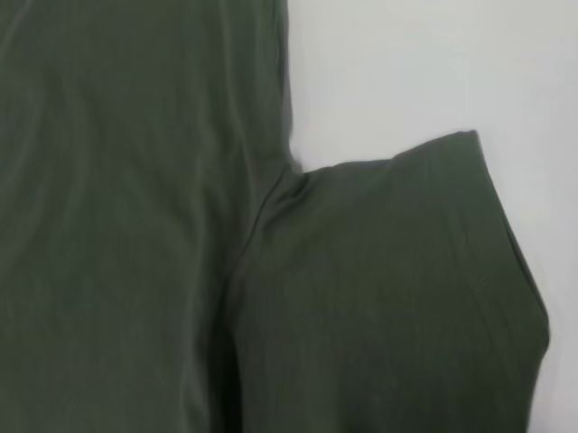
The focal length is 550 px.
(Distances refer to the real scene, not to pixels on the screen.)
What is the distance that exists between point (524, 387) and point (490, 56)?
0.440 ft

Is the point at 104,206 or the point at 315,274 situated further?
the point at 104,206

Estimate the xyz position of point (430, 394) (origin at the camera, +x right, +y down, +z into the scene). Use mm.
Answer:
(50, 65, 203)

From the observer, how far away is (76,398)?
27.0cm

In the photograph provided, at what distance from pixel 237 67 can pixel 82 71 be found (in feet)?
0.398

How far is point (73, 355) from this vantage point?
0.919ft

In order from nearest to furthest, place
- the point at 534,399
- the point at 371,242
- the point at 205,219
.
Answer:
the point at 534,399, the point at 371,242, the point at 205,219

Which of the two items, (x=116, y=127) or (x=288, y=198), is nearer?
(x=288, y=198)

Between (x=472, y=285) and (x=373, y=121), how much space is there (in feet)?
0.285

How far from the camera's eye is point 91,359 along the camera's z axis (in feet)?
0.898

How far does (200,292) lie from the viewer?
256 mm

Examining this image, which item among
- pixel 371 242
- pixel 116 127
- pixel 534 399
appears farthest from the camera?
pixel 116 127

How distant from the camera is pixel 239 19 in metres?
0.304

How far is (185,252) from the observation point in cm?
27.0

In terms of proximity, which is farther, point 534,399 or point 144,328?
point 144,328

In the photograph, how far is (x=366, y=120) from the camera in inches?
9.86

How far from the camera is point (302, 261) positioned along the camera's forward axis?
238mm

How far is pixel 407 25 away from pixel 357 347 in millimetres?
149

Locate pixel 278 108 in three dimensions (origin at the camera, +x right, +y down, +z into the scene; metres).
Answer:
(-0.008, -0.055, 0.273)

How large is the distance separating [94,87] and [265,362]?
0.212m

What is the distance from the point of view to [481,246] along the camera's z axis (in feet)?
0.688

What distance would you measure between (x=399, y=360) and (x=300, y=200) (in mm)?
84

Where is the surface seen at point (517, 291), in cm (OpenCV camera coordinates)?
(8.1, 2.7, 20.1)
